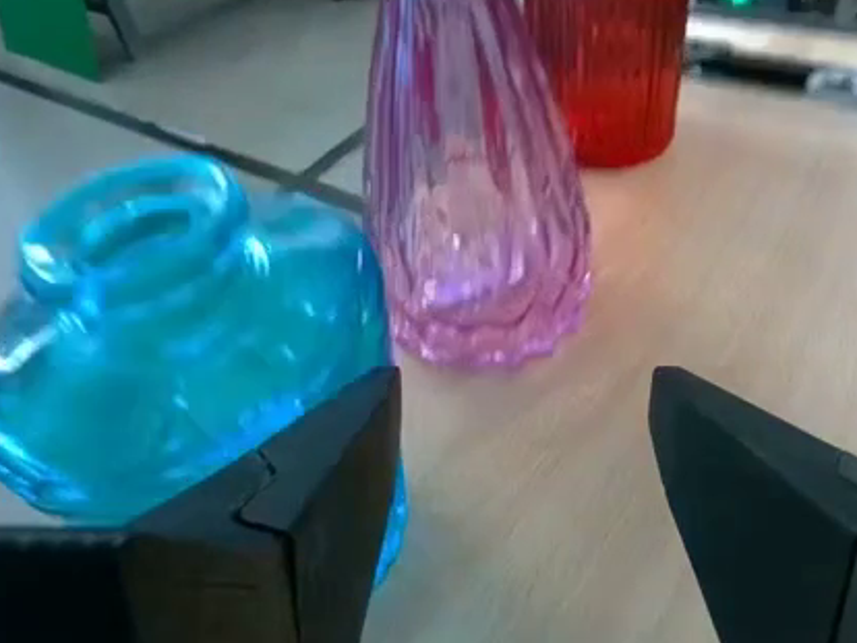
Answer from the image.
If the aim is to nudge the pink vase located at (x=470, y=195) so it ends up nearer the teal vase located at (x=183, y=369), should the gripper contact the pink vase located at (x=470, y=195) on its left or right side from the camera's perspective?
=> right
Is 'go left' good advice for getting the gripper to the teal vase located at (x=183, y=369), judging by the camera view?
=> yes
